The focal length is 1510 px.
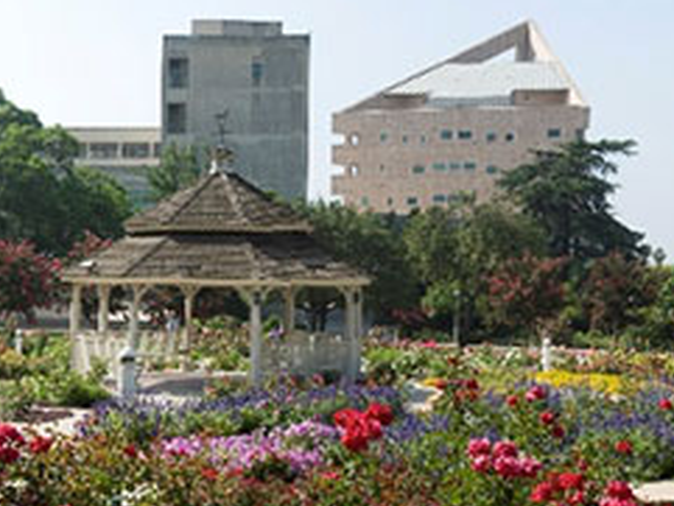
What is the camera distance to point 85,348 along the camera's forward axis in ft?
74.7

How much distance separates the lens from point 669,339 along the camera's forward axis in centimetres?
3662

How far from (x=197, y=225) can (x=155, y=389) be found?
8.78 feet

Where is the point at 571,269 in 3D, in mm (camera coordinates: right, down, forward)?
(7276, 514, 46371)

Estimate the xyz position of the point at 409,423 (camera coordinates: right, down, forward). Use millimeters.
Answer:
(679, 1565, 13912)

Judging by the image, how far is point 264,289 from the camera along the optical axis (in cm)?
2108

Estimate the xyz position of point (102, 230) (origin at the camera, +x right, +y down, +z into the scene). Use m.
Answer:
(-8.06, -0.77, 54.87)

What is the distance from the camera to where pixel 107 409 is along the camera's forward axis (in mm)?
15312

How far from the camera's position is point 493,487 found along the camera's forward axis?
7.58m

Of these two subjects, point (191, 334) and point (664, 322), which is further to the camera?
point (664, 322)

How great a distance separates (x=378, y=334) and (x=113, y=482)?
29.0 metres

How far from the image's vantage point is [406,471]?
8.60 m

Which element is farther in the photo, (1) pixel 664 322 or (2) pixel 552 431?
(1) pixel 664 322

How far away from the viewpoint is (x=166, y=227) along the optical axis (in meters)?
22.4

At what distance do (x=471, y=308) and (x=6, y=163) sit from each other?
16866 millimetres

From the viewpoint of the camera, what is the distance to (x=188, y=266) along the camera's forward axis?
70.1 feet

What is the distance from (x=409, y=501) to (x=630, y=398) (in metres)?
9.11

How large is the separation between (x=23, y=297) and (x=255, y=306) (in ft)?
66.7

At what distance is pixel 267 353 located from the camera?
22137 mm

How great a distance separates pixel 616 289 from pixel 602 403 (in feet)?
71.6

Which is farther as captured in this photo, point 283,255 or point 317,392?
point 283,255

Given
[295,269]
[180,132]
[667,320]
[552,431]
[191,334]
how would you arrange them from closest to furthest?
[552,431]
[295,269]
[191,334]
[667,320]
[180,132]

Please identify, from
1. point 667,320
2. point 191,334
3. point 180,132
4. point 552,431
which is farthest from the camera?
point 180,132
